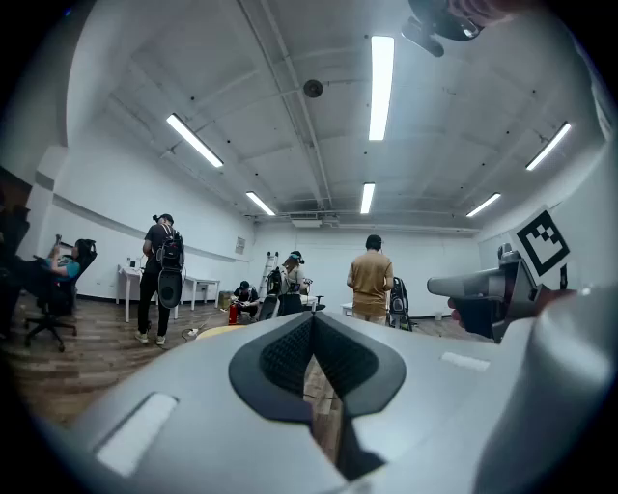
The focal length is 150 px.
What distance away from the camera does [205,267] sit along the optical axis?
29.353 feet

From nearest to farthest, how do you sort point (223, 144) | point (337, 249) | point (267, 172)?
point (223, 144) → point (267, 172) → point (337, 249)

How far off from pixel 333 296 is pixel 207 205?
1173.0 centimetres

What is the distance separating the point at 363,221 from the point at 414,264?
5557 mm

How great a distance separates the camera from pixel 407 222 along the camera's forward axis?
11.251m

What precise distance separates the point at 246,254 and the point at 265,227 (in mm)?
3279

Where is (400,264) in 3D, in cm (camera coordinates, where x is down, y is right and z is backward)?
(176.9, 651.8, -1083.8)

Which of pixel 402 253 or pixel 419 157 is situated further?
pixel 402 253

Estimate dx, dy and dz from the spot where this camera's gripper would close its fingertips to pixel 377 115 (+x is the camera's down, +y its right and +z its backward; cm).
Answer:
(-360.1, 159.6, -301.5)

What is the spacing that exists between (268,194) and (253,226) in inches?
202.29

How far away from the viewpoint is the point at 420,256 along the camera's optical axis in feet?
34.950

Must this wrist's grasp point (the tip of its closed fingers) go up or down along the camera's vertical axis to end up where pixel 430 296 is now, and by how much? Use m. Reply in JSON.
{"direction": "down", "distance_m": 4.266}

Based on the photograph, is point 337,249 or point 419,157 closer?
point 419,157

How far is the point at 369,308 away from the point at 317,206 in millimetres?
9785

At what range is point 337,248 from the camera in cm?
1230.4

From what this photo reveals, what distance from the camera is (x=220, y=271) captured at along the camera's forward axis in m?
10.351

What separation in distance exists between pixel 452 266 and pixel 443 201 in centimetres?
560.1

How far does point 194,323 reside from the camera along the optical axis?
5.038 meters

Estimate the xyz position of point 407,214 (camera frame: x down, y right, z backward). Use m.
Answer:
(-2.434, 7.548, -11.386)

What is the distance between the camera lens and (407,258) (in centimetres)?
1084.4

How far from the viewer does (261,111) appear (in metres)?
4.532

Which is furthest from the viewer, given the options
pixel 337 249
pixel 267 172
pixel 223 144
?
pixel 337 249

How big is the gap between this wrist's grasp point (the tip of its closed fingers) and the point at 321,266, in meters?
12.240

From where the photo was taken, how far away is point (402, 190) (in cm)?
942.1

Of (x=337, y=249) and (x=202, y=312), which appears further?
(x=337, y=249)

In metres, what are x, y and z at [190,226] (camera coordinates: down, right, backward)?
(-1.077, -8.252, -7.619)

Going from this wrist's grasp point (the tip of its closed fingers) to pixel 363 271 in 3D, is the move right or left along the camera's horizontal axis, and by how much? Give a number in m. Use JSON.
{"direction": "right", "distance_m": 1.153}
